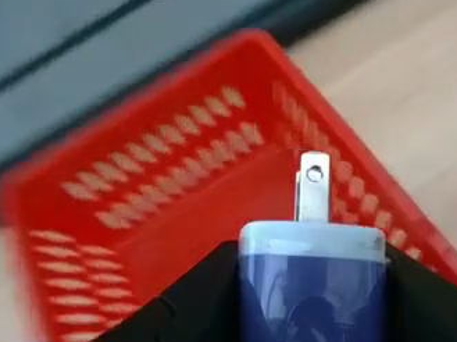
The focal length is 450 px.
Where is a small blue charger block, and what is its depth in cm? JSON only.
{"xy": [311, 263], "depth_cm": 7.9}
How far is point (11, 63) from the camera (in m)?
1.492
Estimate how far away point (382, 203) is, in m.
0.135
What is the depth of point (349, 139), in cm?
13.9
